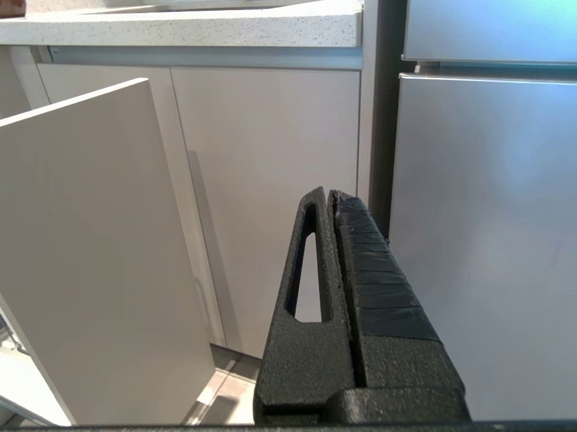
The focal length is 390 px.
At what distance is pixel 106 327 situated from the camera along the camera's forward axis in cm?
59.4

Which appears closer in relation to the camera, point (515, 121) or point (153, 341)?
point (515, 121)

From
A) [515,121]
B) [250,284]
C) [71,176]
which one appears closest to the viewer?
[515,121]

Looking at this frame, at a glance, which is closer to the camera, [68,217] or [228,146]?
[68,217]

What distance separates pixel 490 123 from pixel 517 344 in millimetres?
319

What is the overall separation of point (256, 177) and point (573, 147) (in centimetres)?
45.4

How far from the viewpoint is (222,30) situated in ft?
1.791

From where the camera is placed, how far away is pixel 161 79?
0.650 metres

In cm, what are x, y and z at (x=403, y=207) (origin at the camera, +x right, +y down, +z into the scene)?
(15.4, -1.1, 51.5)

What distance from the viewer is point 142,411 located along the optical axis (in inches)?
27.90

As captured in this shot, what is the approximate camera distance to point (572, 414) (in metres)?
0.542

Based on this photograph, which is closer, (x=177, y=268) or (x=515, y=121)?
(x=515, y=121)

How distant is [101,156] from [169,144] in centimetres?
19.1

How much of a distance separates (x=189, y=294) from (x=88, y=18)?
0.523 m

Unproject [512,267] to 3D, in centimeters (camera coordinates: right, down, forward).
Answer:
(28.3, 6.6, 47.6)

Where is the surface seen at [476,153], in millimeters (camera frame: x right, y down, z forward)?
(216, -71, 436)

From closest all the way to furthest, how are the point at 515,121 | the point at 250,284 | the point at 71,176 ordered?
the point at 515,121 < the point at 71,176 < the point at 250,284

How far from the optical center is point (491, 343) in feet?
1.794

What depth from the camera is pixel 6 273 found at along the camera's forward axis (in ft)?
1.449

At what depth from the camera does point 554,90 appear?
36.9 cm

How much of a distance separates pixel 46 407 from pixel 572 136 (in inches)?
38.77

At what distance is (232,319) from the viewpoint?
2.971 ft

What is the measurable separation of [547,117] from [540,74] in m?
0.045
